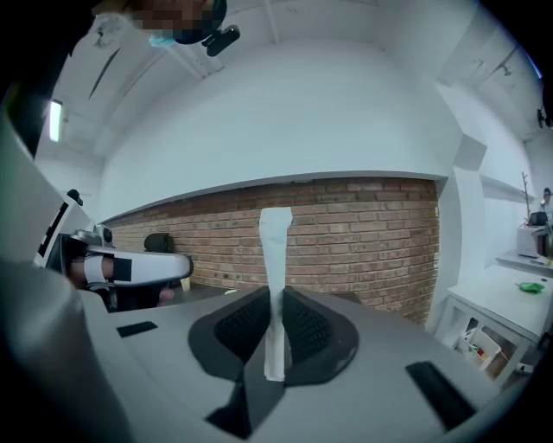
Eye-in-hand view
* **the white flattened straw at x=276, y=252 distance from viewpoint:** 10.1 cm
* **the spot at x=270, y=183 distance from viewpoint:** 70.7 cm
* **the spot at x=209, y=223 distance from viewpoint:** 84.2 cm
* **the spot at x=263, y=155 distance from viewpoint:** 63.3 cm
* **the spot at x=164, y=242 distance from viewpoint:** 81.2 cm
